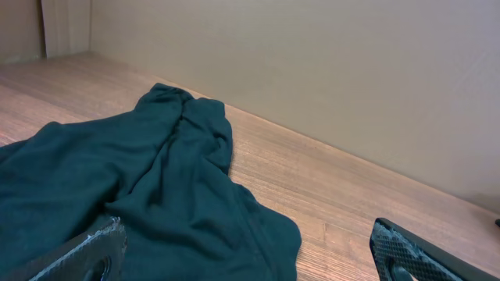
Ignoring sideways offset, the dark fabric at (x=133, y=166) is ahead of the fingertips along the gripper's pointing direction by 19.1 cm.
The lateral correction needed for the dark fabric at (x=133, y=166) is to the left.
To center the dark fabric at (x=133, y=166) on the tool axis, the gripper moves 14.2 cm to the left and 9.1 cm down.
